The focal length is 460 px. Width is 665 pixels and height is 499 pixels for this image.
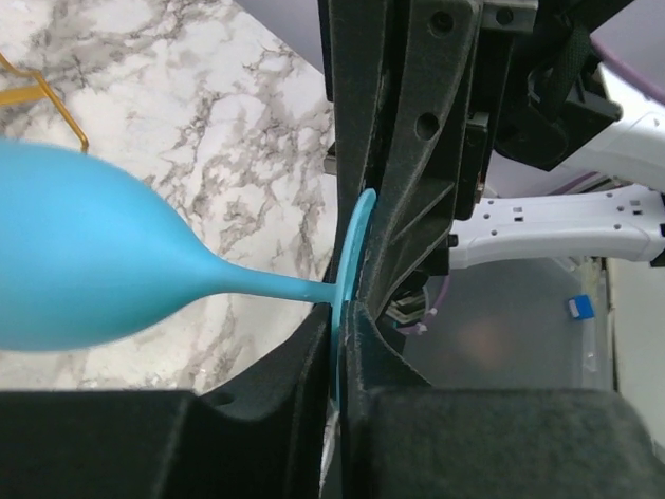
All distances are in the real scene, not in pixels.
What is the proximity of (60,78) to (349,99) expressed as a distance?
39.5 cm

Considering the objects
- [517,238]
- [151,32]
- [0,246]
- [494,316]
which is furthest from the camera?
[494,316]

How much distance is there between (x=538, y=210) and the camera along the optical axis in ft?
1.374

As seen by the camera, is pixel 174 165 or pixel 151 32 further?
pixel 151 32

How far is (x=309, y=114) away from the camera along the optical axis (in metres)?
0.613

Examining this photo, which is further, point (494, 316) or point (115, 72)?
point (494, 316)

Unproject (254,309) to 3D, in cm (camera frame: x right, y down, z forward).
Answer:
(-7.8, 6.0, 46.8)

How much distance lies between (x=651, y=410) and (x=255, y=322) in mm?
2230

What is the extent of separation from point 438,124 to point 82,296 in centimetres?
13.0

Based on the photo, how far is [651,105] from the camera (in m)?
0.286

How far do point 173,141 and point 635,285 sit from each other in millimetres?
2556

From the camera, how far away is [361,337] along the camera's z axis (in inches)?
4.20

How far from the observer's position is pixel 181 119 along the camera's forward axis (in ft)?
1.642

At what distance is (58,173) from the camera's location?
0.519 ft

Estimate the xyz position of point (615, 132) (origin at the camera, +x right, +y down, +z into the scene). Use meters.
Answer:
(0.179, -0.074, 0.278)

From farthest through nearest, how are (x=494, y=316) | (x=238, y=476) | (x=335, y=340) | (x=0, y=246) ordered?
(x=494, y=316), (x=0, y=246), (x=335, y=340), (x=238, y=476)

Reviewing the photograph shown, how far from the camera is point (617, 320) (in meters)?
2.291

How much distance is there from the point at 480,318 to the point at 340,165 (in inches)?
21.34

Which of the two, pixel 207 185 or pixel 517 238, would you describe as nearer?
pixel 517 238

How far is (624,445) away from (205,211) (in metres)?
0.473

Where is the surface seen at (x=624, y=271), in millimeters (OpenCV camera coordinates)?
(1595, 118, 2394)

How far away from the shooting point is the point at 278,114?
582mm

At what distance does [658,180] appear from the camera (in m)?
0.317
